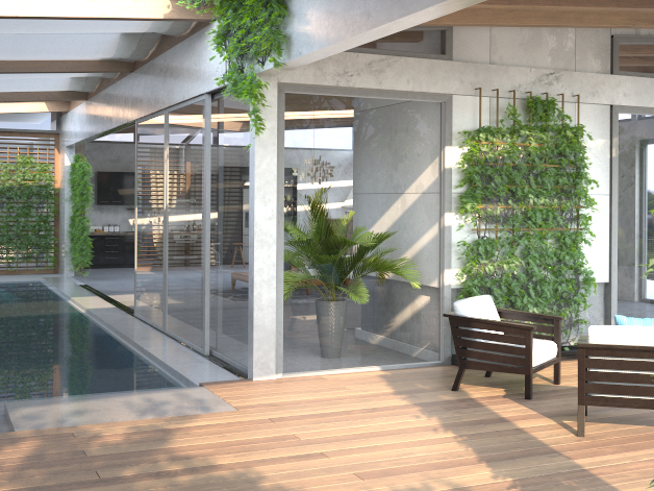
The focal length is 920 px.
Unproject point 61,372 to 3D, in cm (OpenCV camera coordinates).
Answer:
(-256, 123, 918)

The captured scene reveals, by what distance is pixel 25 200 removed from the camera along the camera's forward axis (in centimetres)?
2026

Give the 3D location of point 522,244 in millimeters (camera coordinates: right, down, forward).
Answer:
(1930, -10, 9046)

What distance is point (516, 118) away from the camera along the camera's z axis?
29.6 ft

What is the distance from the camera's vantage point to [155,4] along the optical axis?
9.07 m

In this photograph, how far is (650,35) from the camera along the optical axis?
989cm

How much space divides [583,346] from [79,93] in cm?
1298

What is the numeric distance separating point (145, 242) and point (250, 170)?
455 centimetres

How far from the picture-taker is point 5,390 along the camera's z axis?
329 inches

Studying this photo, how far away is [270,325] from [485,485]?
3455 millimetres

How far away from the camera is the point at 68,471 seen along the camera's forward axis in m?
5.55

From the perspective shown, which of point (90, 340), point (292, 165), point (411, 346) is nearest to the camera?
point (292, 165)

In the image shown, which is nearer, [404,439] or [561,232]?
[404,439]

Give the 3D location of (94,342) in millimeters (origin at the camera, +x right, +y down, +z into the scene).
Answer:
(-2733, 1133, 11113)

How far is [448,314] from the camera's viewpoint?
7.79 meters

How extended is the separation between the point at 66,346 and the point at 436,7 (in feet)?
23.3

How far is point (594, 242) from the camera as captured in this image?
9724mm

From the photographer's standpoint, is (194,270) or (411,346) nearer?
(411,346)

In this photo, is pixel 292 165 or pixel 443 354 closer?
pixel 292 165

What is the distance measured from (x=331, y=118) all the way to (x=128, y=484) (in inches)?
167

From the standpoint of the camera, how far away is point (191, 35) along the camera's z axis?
404 inches

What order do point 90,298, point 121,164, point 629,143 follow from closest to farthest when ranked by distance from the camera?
point 629,143 → point 90,298 → point 121,164

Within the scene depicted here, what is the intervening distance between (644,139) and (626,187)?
58 cm
